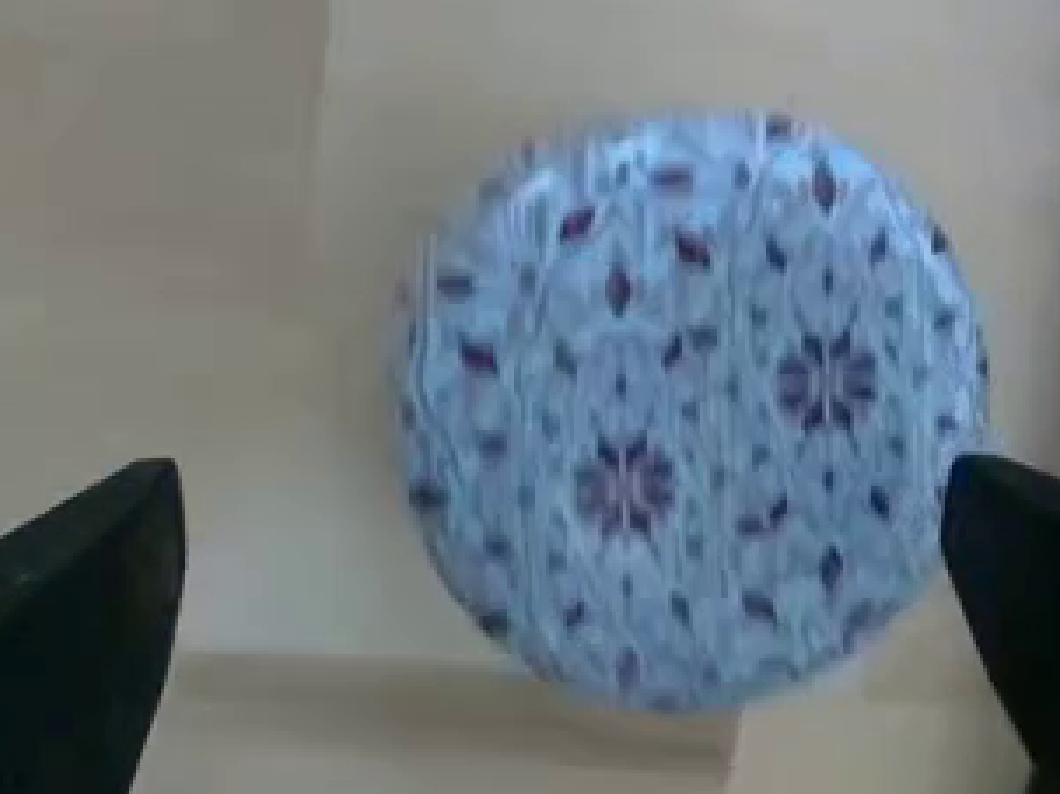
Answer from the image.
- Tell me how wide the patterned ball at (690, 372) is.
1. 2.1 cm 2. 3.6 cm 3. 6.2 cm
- 3. 6.2 cm
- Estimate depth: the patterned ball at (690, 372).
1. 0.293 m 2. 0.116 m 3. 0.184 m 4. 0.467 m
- 2. 0.116 m
